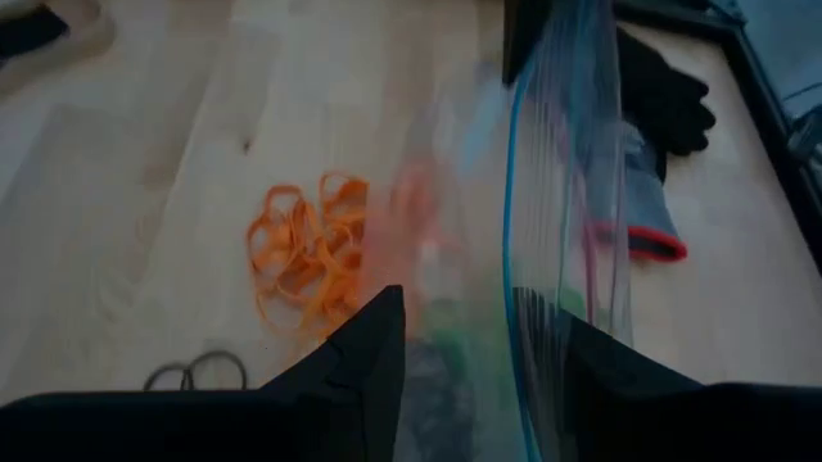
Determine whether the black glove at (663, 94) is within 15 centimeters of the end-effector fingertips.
nope
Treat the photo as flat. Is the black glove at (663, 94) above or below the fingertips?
above
